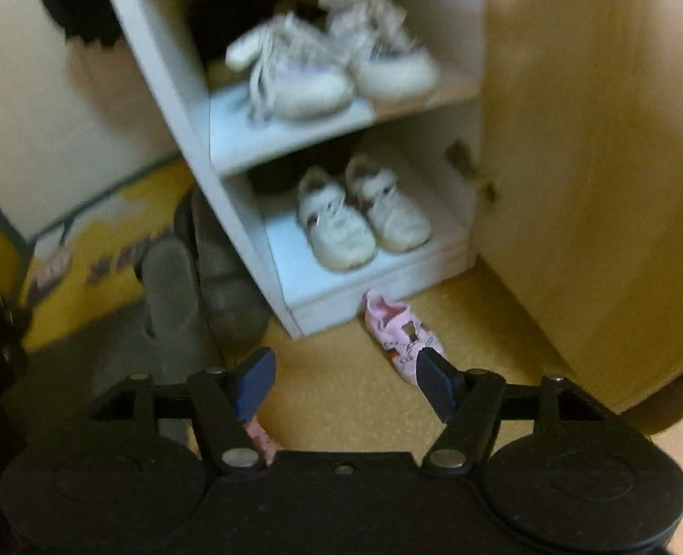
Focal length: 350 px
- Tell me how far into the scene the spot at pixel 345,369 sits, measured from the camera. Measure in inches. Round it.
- About 18 inches from the camera.
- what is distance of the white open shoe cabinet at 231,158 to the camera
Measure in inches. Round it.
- 11 inches, roughly.
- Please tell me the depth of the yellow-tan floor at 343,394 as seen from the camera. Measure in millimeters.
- About 431 millimeters.
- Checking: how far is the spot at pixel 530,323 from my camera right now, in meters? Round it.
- 0.44 meters or so.
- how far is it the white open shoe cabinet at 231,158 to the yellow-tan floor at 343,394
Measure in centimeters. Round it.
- Close to 31 centimeters.
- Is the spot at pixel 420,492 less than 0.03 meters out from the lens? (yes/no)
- no
